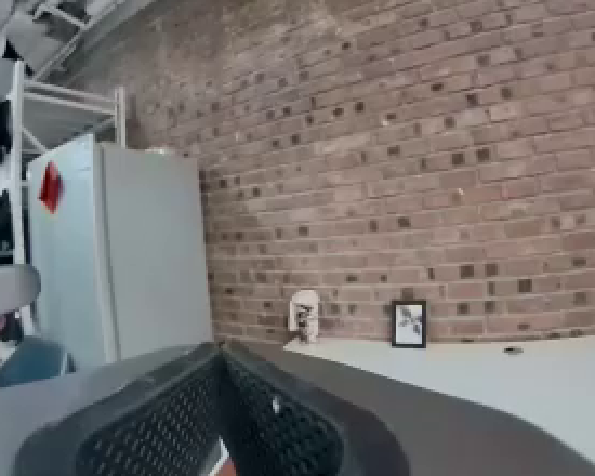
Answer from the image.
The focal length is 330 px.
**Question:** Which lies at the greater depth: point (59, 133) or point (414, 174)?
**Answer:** Point (59, 133)

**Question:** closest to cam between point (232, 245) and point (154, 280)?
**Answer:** Point (154, 280)

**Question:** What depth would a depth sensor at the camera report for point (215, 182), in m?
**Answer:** Approx. 1.36 metres

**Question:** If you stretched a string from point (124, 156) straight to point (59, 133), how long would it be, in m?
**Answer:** Approx. 0.97 metres

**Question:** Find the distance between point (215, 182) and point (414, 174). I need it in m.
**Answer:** Approx. 0.80 metres

